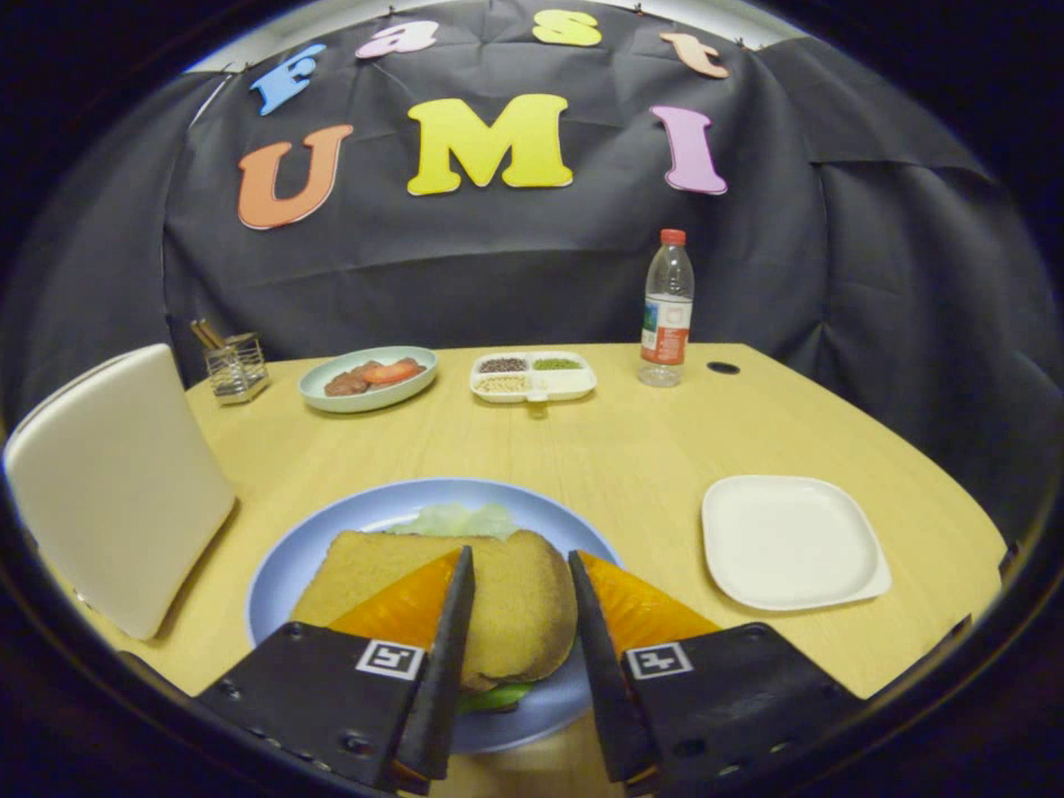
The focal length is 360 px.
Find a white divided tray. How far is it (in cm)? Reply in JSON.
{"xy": [528, 384], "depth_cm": 46.4}
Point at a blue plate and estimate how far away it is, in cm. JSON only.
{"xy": [387, 504], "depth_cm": 22.7}
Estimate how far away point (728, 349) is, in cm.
68.3
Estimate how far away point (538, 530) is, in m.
0.214
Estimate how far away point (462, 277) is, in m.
0.709
